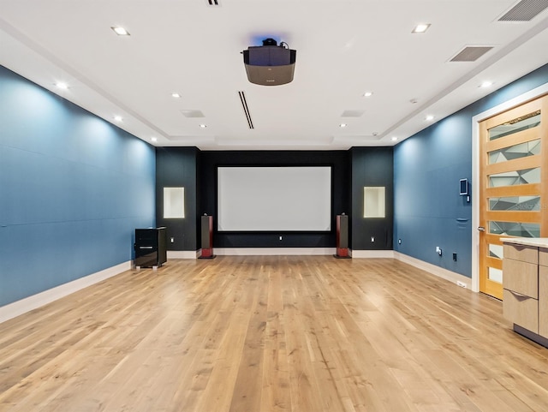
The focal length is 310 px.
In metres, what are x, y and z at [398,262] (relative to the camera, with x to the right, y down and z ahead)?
(2.99, 1.36, 7.53)

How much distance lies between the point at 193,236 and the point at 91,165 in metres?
3.41

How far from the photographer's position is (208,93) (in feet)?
15.5

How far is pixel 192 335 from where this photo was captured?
10.2 ft

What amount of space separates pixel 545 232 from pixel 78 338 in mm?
5087

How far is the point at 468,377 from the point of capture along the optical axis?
7.55 ft

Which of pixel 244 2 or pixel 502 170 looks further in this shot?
pixel 502 170

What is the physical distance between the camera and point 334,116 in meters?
5.90

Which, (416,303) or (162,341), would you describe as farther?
(416,303)

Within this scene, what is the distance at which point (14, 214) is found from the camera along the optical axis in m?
3.73

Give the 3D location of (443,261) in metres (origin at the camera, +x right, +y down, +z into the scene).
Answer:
(3.09, 1.01, 5.71)

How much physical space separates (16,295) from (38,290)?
1.17 feet

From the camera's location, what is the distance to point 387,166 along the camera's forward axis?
844 cm

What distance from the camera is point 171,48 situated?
11.1ft

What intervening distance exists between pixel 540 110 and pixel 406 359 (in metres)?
3.28

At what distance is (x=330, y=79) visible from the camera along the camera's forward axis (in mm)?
4195

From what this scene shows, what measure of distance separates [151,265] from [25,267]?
2.95 meters

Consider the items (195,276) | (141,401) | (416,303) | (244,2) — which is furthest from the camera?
(195,276)

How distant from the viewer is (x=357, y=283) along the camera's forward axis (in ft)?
17.5

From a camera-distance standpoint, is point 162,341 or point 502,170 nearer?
point 162,341

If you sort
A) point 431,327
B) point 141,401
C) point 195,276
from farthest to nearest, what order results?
point 195,276 → point 431,327 → point 141,401

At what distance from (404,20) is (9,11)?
138 inches

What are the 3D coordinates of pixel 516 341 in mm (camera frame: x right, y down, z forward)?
(2274, 1267, 2941)
